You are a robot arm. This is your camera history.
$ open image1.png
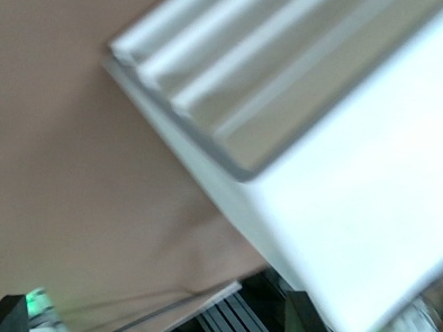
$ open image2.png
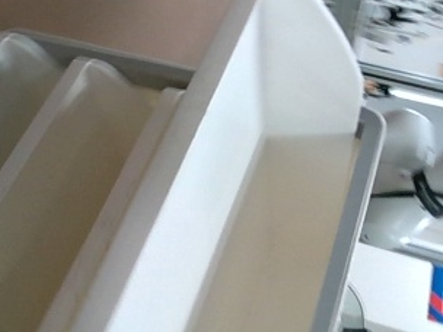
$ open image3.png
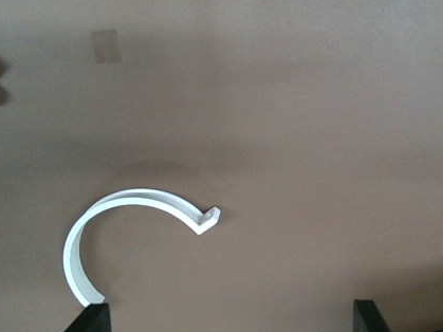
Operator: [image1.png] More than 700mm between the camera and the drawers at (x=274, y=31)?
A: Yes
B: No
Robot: B: No
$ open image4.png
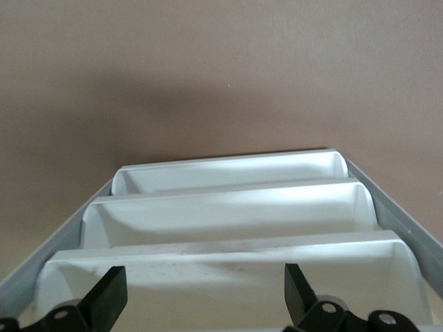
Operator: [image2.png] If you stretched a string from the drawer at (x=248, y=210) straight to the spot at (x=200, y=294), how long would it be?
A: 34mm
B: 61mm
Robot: B: 61mm
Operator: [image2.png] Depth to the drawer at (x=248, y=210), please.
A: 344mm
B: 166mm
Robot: A: 344mm
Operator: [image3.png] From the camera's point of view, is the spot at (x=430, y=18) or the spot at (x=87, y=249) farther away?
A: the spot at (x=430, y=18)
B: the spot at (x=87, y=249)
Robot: B: the spot at (x=87, y=249)
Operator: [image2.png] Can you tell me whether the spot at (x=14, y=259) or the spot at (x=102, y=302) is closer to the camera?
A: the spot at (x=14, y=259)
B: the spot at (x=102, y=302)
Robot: B: the spot at (x=102, y=302)
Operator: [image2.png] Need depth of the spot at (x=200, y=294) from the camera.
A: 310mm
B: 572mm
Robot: A: 310mm
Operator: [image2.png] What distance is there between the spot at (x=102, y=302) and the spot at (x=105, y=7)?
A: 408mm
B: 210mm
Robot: A: 408mm
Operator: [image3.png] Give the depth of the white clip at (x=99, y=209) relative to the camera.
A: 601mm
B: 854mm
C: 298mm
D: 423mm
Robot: D: 423mm
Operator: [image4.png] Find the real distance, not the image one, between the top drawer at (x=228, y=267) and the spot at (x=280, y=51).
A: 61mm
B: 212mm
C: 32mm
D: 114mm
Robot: B: 212mm
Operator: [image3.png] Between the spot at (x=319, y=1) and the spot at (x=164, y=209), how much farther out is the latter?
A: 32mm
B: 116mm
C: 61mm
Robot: C: 61mm
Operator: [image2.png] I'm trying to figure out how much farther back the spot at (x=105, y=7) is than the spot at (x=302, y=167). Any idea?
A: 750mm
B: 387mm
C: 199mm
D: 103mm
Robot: C: 199mm
